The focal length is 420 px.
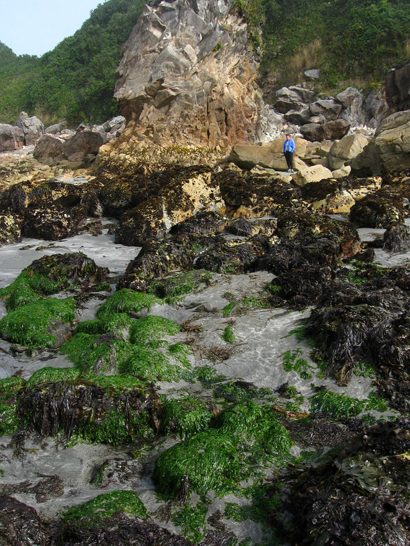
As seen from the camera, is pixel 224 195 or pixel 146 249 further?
pixel 224 195

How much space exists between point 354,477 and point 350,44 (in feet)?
112

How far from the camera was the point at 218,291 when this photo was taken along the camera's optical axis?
713 centimetres

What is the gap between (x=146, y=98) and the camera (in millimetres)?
19217

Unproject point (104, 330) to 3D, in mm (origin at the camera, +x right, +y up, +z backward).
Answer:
(-1446, -824, -5916)

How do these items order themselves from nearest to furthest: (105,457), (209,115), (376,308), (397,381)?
(105,457)
(397,381)
(376,308)
(209,115)

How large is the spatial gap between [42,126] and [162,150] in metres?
16.0

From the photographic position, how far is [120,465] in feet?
12.2

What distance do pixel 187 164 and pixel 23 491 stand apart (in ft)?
53.2

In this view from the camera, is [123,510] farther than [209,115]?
No

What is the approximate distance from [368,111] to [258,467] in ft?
92.4

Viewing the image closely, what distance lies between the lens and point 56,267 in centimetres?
797

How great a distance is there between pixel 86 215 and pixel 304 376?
965cm

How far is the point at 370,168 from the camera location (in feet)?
50.5

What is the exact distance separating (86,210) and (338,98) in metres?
21.1

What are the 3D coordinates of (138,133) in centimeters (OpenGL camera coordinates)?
(-297, 628, -1871)

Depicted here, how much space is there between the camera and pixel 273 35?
109 ft

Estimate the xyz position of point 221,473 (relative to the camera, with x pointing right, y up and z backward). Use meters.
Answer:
(0.14, -1.71, -3.51)

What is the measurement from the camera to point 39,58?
4492cm

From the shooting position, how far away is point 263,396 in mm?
4643

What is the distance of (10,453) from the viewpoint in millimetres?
3787

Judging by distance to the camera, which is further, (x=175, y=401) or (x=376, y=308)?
(x=376, y=308)

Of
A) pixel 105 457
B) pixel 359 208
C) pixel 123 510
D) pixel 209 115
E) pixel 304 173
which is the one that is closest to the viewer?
pixel 123 510
